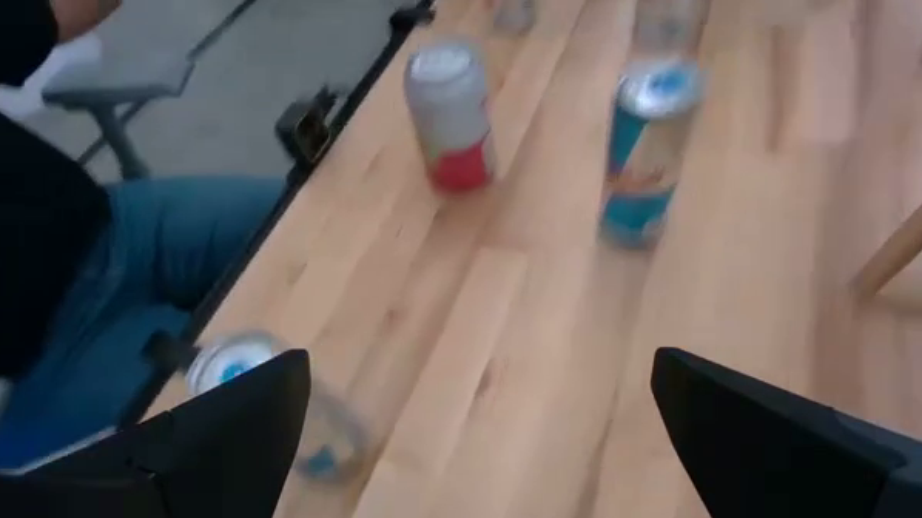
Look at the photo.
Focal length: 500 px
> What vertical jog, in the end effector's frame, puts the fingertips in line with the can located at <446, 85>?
62 millimeters up.
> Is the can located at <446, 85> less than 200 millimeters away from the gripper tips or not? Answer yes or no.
No.
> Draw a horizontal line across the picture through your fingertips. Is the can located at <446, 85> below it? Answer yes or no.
No.
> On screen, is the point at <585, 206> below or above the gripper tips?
Above.
